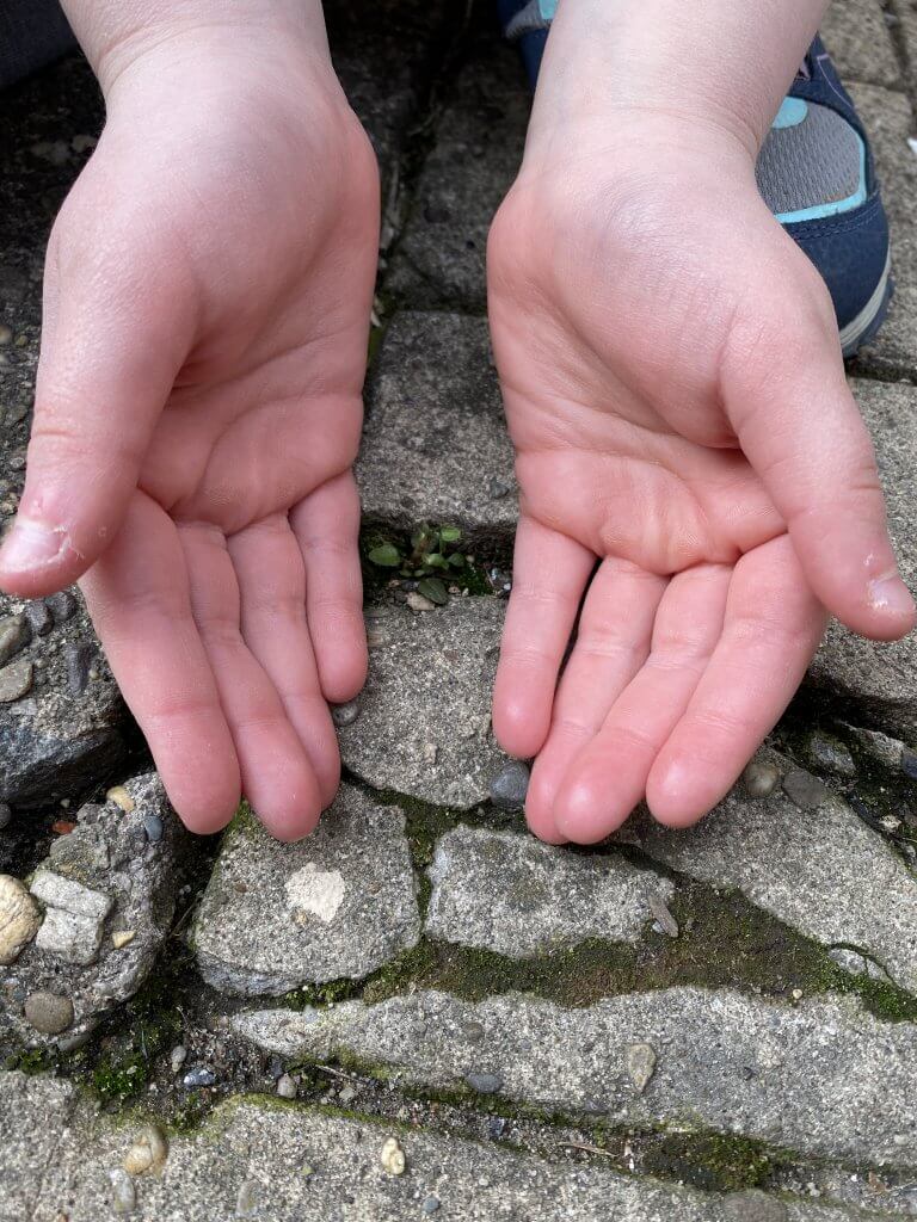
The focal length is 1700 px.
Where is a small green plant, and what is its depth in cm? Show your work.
Location: (425, 560)
Opposite edges: (368, 550), (473, 568)
Size in pixels = sqrt((473 - 368)^2 + (568 - 550)^2) = 107 px
Actual size ≈ 2.4 cm
Depth = focal length * actual size / size in pixels = 1700 * 2.4 / 107 = 38.1 cm
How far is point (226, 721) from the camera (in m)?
0.329
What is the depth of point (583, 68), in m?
0.384
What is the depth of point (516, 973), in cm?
33.2
